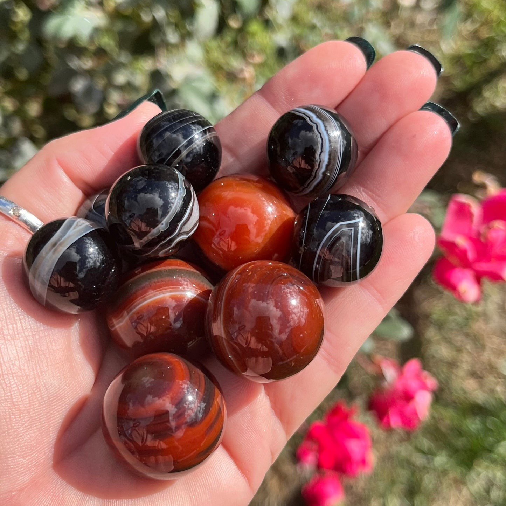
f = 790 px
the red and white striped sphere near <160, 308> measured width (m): 0.03
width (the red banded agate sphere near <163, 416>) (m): 0.03
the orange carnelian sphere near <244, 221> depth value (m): 0.21
